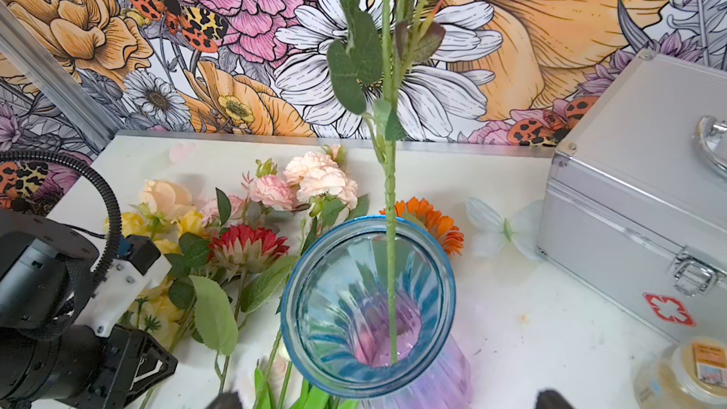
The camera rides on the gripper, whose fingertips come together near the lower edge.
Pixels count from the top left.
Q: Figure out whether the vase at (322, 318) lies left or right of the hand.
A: left
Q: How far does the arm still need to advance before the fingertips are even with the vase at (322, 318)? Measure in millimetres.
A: 118
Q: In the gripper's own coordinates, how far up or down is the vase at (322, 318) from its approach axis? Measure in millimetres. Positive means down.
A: 87
